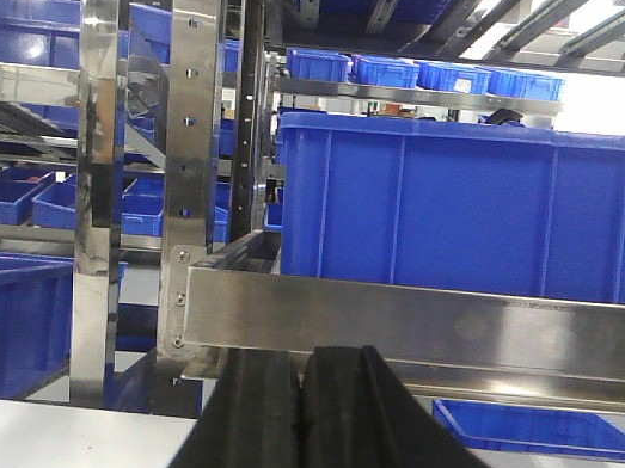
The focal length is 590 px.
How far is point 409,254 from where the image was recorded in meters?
0.559

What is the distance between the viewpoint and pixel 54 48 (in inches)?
36.12

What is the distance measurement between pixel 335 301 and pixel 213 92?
27.3cm

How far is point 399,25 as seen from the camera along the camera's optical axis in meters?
1.521

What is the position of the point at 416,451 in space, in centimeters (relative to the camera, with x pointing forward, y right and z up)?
(7.8, 1.4, -2.9)

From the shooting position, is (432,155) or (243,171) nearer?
(432,155)

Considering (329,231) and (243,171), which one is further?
(243,171)

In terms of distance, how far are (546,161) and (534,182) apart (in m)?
0.021

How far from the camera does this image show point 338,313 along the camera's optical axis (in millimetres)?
542

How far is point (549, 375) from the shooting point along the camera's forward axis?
1.813ft

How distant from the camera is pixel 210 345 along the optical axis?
0.545 m

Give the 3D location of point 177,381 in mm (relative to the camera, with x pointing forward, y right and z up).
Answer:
(682, -157, -171)

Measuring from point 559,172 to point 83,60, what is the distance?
474mm

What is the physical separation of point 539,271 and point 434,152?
14.8 cm

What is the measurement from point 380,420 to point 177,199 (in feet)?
1.927

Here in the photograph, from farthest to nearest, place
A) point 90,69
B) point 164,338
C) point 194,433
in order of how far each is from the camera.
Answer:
1. point 164,338
2. point 90,69
3. point 194,433

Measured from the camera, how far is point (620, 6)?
4.262 feet

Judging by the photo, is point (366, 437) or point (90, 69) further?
point (90, 69)

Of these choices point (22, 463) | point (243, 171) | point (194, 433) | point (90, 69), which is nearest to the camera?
point (194, 433)

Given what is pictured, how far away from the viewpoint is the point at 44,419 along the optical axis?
59.4 cm

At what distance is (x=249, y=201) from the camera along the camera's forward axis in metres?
1.269

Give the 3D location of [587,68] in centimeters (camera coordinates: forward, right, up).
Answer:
(156.5, 71.1, 43.0)

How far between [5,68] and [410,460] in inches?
25.41
